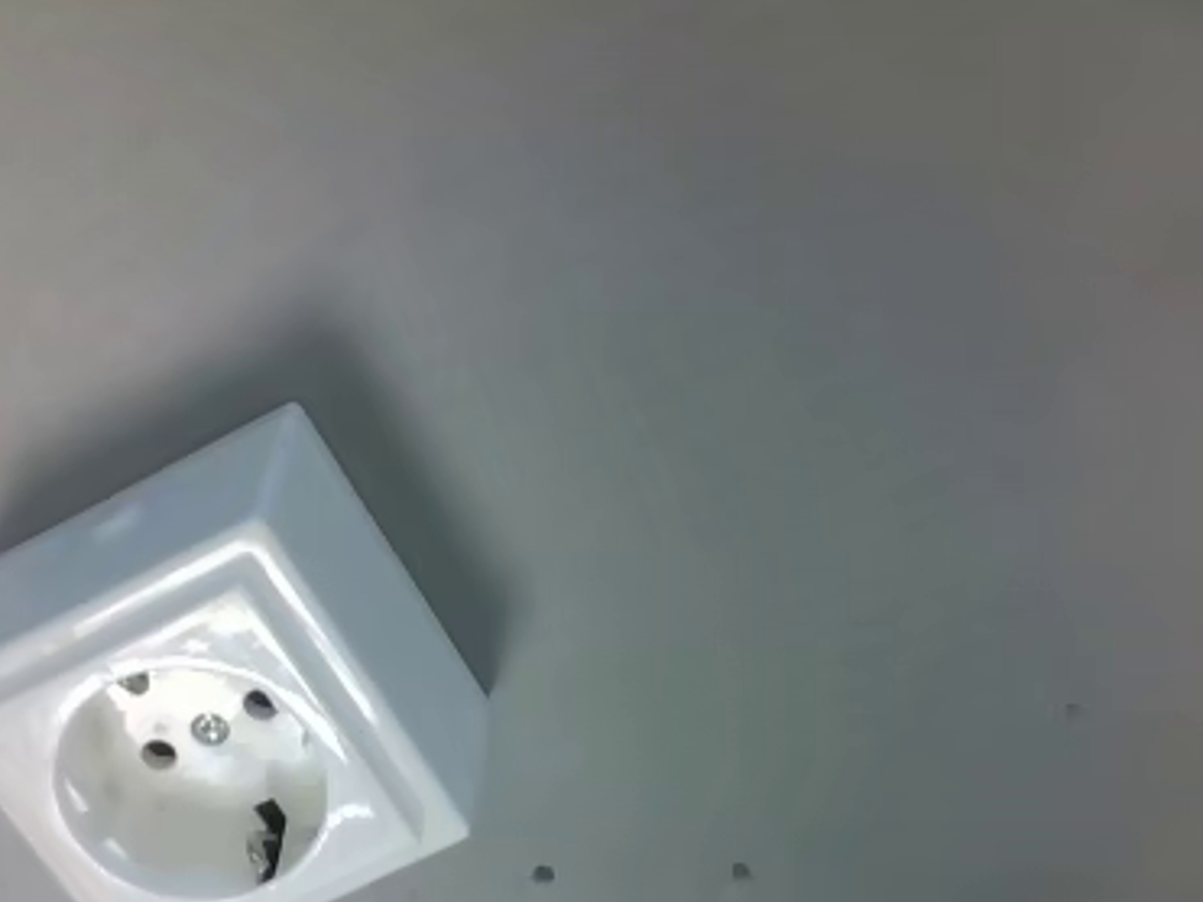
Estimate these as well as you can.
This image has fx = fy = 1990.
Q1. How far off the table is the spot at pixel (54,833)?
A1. 1.9 inches

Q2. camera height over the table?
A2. 11.7 inches

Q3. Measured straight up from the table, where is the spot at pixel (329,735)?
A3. 1.9 inches

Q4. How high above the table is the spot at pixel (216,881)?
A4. 1.8 inches

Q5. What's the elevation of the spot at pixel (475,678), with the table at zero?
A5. 0.0 inches

